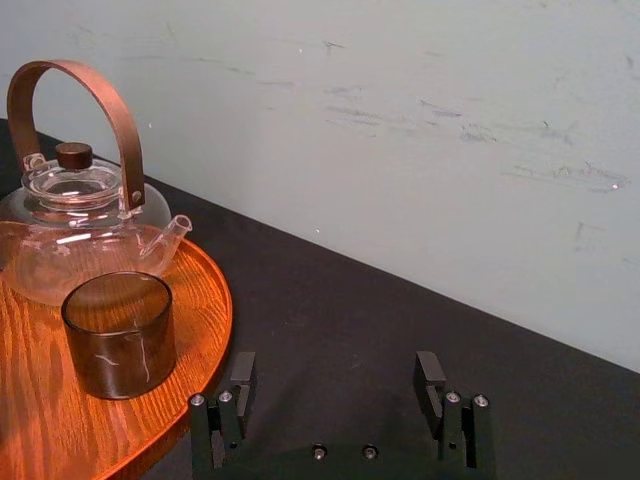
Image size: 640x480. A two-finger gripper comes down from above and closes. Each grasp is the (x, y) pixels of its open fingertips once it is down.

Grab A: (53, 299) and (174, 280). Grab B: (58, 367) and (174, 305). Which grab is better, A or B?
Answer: B

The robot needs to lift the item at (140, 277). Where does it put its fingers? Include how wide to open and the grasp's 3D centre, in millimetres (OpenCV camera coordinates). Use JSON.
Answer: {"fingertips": [[49, 346], [187, 319]], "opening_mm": 86, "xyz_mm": [-137, 59, 269]}

